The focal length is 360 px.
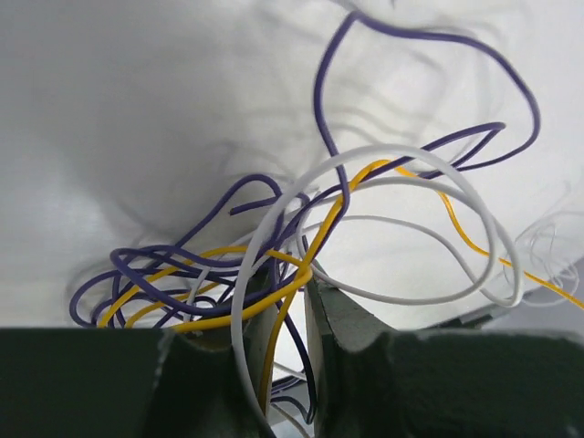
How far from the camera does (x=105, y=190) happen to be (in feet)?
0.298

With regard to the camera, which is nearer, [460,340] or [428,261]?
[460,340]

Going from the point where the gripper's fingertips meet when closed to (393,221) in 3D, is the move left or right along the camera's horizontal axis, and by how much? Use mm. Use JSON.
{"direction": "right", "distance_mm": 52}

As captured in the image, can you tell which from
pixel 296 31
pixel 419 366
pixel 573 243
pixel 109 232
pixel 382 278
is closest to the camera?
pixel 419 366

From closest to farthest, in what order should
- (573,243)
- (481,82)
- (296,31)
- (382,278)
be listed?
(296,31) → (481,82) → (382,278) → (573,243)

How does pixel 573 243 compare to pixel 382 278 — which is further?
pixel 573 243

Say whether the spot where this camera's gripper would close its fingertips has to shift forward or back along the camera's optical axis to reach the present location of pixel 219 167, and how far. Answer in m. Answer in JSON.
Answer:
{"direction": "back", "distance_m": 0.048}

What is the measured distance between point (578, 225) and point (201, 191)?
1.593 ft

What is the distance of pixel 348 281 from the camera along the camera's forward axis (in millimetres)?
216

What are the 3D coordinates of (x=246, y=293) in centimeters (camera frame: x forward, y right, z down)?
(10.4, -1.2, 1.9)

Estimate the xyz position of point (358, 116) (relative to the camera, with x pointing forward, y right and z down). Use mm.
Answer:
(111, 21, -35)

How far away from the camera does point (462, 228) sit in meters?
0.234

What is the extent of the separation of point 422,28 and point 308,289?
0.080m

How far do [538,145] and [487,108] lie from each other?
0.075m

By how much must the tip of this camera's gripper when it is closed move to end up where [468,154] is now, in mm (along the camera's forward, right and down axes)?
(12, 84, -51)

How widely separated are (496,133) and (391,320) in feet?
0.749

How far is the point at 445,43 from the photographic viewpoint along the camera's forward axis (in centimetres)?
10.4

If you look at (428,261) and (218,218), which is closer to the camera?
(218,218)

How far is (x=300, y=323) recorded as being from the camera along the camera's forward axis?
0.779 feet

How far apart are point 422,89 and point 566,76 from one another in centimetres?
8.2

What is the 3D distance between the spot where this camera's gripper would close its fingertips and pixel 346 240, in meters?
0.040

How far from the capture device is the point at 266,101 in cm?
9.2

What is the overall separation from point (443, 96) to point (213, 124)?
81 mm

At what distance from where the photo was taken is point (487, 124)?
146 millimetres

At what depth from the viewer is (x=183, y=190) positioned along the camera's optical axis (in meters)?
0.103

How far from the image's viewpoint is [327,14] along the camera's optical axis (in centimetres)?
8.1

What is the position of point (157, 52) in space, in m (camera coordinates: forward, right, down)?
(0.072, -0.027, -0.036)
